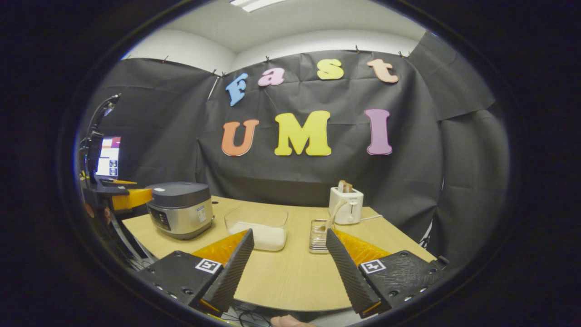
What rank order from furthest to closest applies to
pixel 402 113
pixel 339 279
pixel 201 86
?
pixel 201 86 > pixel 402 113 > pixel 339 279

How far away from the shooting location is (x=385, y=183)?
0.76 metres

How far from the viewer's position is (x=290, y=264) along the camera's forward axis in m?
0.35

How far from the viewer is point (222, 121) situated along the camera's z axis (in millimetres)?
1066

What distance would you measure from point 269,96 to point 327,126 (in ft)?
1.64

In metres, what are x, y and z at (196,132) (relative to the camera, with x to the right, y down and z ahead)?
(-0.785, -0.434, 1.061)

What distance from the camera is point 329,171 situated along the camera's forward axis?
84.2 centimetres

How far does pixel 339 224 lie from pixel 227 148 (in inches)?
37.20

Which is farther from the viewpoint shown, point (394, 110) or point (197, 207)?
point (394, 110)

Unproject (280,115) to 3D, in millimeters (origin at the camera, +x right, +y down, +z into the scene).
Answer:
(-48, -469, 920)

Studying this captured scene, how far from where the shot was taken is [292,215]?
756mm

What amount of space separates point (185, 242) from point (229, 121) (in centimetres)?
102.4

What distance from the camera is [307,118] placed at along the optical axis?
34.02 inches

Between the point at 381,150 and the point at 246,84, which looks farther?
the point at 246,84

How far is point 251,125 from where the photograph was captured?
99.2 centimetres

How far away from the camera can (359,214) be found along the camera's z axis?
60.0 cm

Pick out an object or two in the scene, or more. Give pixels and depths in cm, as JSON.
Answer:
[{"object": "rice cooker", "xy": [181, 213], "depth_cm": 37.8}, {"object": "counter", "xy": [290, 277], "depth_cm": 28.8}]

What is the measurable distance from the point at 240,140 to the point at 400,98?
1.16 m
